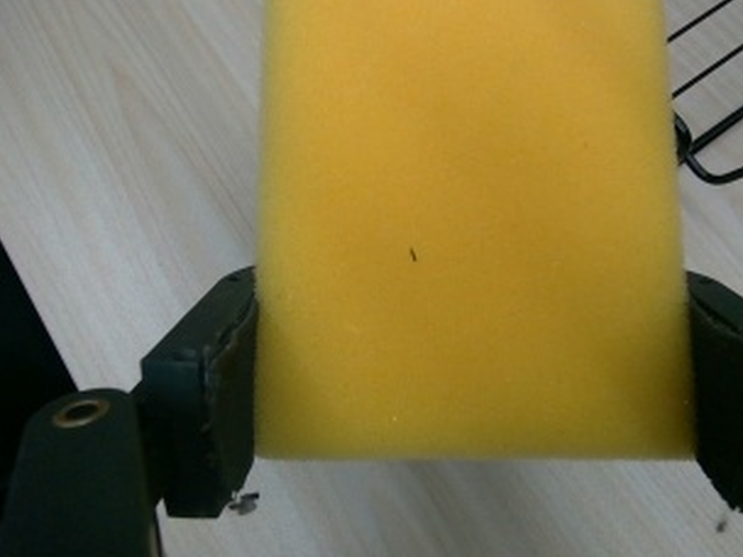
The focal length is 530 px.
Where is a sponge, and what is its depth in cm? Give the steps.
Location: (470, 277)
Edge pixels: (260, 214), (678, 214)
Span in the image = 678 - 260 = 418 px
Actual span ≈ 6.7 cm
Distance from the camera = focal length · actual span / span in the image = 530 · 6.7 / 418 = 8.5 cm
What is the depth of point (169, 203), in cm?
20.5
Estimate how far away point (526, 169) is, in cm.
8.5
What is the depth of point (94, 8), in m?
0.234
